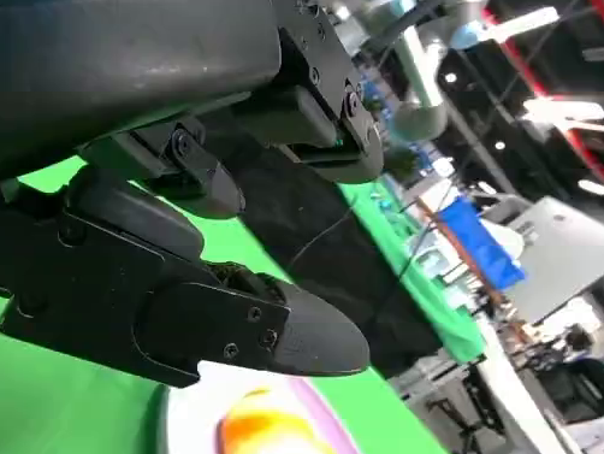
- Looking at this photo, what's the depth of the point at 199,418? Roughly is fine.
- 0.3 m
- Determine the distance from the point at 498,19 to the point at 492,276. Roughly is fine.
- 5.1 m
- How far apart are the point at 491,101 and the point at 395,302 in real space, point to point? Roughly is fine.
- 5.5 m
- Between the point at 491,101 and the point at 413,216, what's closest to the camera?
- The point at 413,216
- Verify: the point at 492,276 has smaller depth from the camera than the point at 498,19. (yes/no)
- Yes
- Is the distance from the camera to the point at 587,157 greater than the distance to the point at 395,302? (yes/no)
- Yes
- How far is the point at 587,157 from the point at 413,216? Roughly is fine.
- 5.6 m
